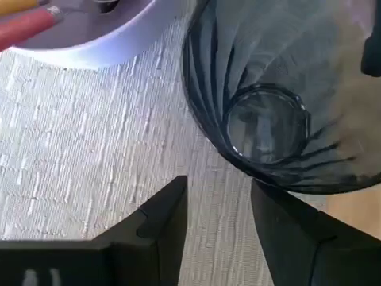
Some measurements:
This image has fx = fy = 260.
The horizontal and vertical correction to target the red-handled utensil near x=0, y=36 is 109 millimetres left and 63 millimetres up.
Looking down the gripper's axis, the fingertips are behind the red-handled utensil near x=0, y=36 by 39 millimetres.
